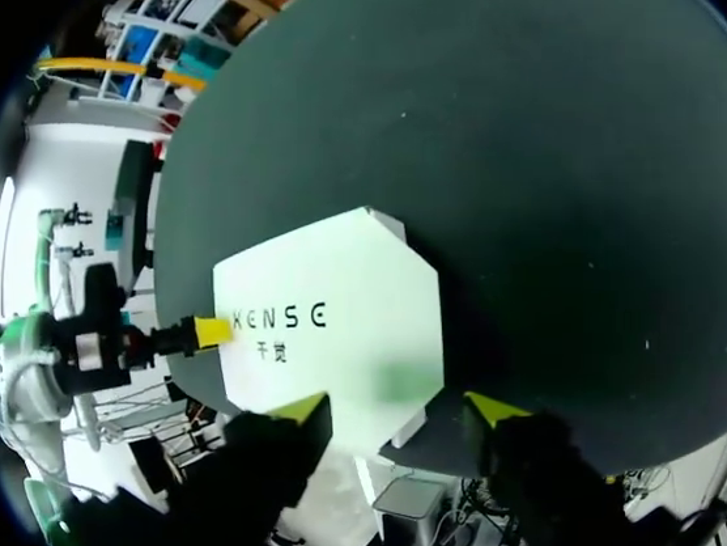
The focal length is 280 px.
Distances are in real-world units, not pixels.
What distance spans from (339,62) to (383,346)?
275 millimetres

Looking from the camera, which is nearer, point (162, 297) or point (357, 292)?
point (357, 292)

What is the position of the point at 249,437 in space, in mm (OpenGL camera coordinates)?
(-34, -45, -62)

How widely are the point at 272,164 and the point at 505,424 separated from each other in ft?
0.98

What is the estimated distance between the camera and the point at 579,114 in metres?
0.11

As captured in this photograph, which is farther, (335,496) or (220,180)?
(335,496)

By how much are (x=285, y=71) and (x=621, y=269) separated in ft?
1.31

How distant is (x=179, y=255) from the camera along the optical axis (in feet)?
1.45

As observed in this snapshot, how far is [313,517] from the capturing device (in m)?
1.44

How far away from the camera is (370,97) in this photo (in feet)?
0.66

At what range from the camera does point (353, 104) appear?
21.1 centimetres

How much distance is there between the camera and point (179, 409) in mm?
1351

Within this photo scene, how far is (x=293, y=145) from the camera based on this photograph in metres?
0.25

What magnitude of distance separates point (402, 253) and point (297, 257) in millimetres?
77

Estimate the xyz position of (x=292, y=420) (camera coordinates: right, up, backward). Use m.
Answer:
(-0.024, -0.046, -0.076)

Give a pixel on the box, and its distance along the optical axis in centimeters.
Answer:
(335, 321), 16.2 centimeters

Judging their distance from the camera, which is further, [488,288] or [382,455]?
[382,455]

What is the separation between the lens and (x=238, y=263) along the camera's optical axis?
0.752 feet
